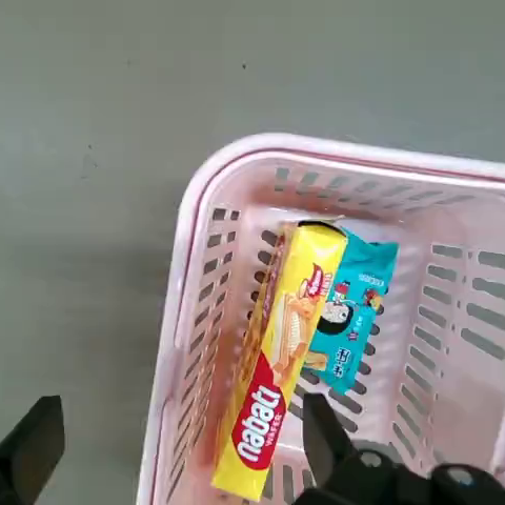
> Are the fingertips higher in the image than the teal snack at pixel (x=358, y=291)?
No
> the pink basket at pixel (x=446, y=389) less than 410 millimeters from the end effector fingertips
Yes
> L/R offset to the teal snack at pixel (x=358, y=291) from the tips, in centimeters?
12.4 centimeters to the right
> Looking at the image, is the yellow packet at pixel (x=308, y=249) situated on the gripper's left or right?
Right
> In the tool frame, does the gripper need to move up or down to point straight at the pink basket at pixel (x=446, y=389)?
Down
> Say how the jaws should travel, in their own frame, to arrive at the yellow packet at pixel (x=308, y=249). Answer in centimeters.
7.2 centimeters to the right, 4.5 centimeters up and 11.0 centimeters forward
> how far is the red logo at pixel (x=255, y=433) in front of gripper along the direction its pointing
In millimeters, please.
112 millimeters
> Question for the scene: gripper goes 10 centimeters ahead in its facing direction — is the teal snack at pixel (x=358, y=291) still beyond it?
Yes
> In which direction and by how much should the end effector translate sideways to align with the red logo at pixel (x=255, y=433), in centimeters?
4.0 centimeters to the right
